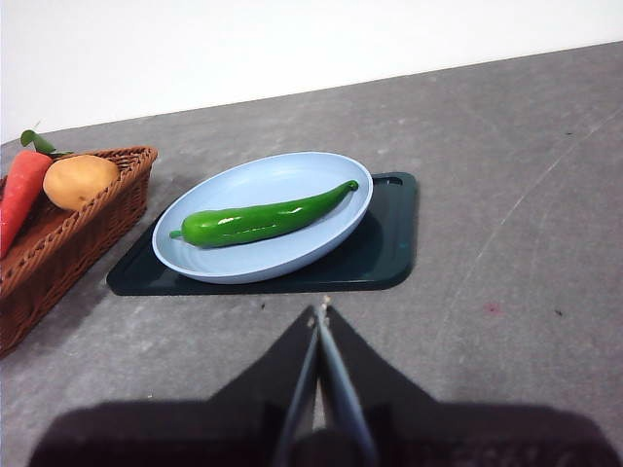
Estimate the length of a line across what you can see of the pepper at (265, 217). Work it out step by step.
Real span ≈ 15.2 cm
Edges: (172, 237), (339, 203)
Span in the image = √((339 − 172)² + (237 − 203)²) = 170 px
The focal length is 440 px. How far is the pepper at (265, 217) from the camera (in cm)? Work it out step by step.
Distance from the camera = focal length × real span / span in the image = 440 × 15.2 / 170 = 39.3 cm
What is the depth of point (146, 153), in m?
0.47
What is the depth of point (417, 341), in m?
0.27
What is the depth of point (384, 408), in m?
0.06
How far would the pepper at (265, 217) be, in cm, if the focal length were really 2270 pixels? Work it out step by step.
Distance from the camera = focal length × real span / span in the image = 2270 × 15.2 / 170 = 203.0 cm
